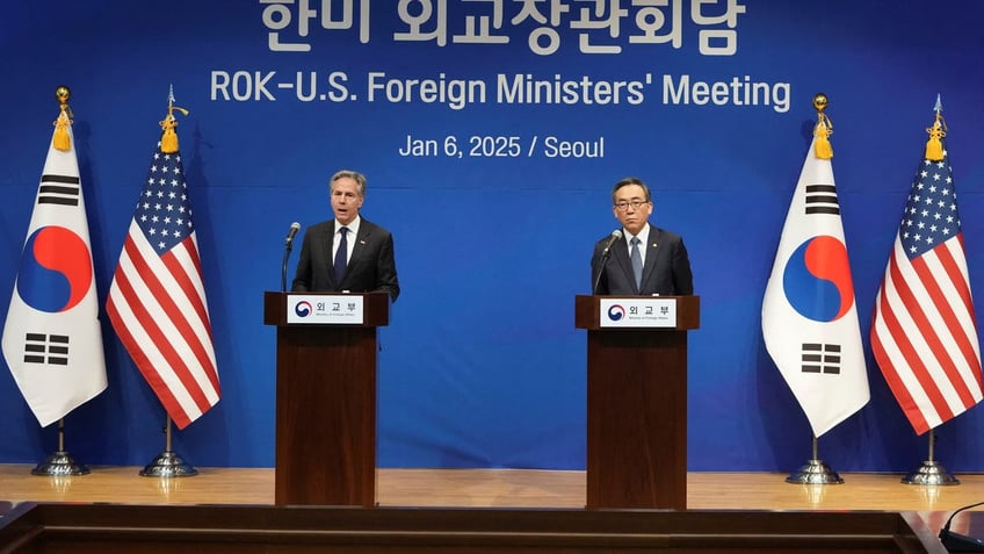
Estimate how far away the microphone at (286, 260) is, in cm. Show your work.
Edge pixels: (295, 221), (281, 290)
Physical span parallel to the image plane: about 26.2 cm
Apparent span = sqrt((295 - 281)^2 + (290 - 221)^2) = 70 px
Focal length: about 2610 px
Depth = focal length * physical span / apparent span = 2610 * 26.2 / 70 = 976.9 cm
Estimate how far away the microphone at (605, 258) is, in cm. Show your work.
Edge pixels: (619, 229), (593, 293)
Physical span parallel to the image plane: about 27.2 cm
Apparent span = sqrt((619 - 593)^2 + (293 - 229)^2) = 69 px
Depth = focal length * physical span / apparent span = 2610 * 27.2 / 69 = 1028.9 cm
